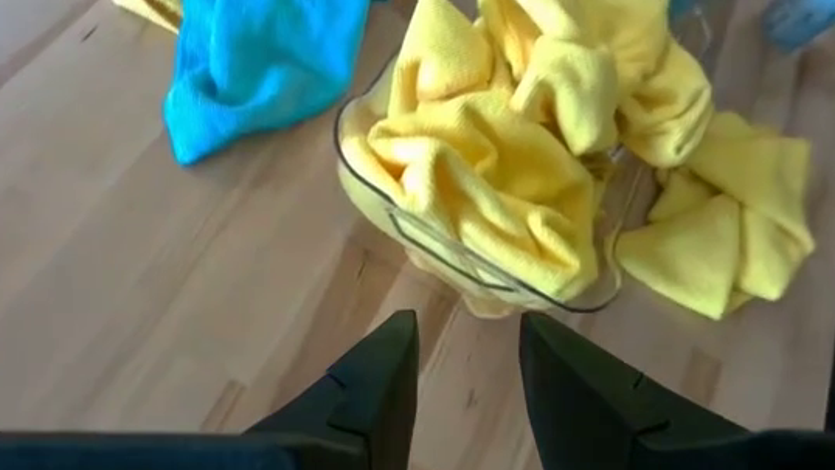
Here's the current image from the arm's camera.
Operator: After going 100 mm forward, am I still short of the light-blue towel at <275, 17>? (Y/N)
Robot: Y
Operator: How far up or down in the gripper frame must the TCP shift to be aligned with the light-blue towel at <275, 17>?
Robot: up 87 mm
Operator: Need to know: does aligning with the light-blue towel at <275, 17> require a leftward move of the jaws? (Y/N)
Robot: Y
